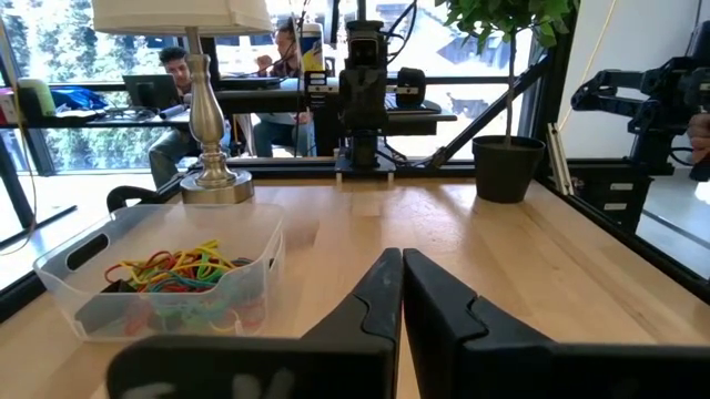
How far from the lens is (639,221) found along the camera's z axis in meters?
0.77

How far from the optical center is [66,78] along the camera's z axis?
10.203ft

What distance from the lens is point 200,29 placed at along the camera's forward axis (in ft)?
1.73

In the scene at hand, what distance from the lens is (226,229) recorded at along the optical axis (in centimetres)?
43.3

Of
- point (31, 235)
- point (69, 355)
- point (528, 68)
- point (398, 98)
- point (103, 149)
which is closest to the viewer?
point (69, 355)

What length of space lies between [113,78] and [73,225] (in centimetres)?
132.2

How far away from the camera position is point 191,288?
0.34m

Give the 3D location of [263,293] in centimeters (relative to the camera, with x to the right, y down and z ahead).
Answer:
(-8.8, 8.3, 33.2)

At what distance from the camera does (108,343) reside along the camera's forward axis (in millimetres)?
324

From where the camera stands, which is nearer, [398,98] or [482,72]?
[398,98]

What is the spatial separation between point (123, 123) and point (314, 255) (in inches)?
86.80

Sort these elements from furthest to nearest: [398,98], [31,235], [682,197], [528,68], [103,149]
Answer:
[103,149] → [682,197] → [31,235] → [528,68] → [398,98]

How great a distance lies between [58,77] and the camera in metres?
3.10

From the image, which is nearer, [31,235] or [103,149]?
[31,235]

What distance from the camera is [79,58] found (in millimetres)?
3063

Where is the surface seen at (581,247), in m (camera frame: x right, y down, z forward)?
(0.298, 0.059, 0.476)

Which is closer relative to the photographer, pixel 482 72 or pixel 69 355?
pixel 69 355

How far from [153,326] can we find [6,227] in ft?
11.47

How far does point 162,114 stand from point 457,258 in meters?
2.31

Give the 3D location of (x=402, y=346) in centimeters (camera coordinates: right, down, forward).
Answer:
(3.9, 12.6, 31.6)

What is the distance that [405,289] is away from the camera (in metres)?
0.09

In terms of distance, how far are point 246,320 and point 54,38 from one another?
393.0 centimetres

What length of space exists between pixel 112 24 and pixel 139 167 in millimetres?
3779
